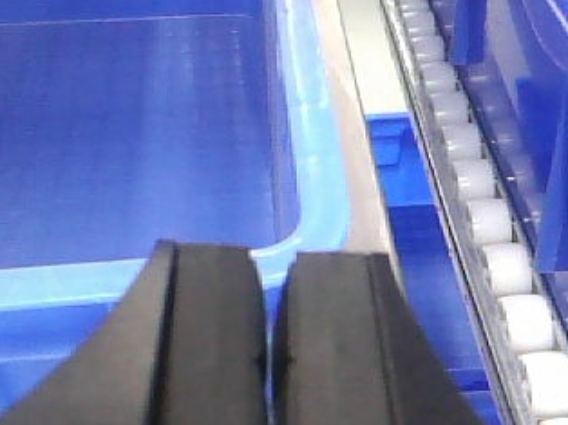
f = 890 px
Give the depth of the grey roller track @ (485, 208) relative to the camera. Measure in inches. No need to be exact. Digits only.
21
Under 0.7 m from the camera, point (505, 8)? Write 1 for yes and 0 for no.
1
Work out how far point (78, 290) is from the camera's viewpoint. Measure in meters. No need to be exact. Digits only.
0.24
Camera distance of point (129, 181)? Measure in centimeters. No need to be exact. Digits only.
52
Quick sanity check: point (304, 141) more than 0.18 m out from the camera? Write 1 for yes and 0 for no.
1
